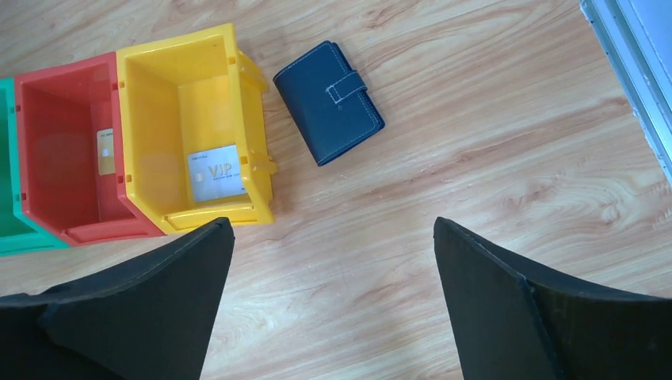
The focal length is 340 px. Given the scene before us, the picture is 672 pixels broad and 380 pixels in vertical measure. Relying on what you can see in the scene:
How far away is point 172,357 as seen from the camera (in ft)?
0.314

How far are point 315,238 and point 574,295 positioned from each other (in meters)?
0.296

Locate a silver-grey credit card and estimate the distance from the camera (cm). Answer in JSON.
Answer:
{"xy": [214, 172], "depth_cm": 36.8}

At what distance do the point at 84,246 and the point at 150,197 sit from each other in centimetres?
16.7

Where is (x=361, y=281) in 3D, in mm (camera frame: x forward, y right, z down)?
(340, 29, 93)

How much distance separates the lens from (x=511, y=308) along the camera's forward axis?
8.4cm

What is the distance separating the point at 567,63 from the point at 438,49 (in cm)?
11.7

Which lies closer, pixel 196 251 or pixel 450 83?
pixel 196 251

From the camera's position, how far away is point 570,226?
30.5cm

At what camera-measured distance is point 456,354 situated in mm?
319

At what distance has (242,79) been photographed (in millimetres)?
303

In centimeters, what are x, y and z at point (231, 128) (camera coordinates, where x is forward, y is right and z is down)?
(37.0, -11.0, -6.5)

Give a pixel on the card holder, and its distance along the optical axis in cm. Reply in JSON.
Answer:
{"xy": [329, 103], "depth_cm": 33.1}

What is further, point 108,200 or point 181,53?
point 108,200

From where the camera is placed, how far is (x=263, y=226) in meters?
0.362

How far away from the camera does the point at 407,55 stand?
34.1 cm

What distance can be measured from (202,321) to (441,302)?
262mm

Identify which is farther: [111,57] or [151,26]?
[151,26]

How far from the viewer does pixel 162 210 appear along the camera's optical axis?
0.331m
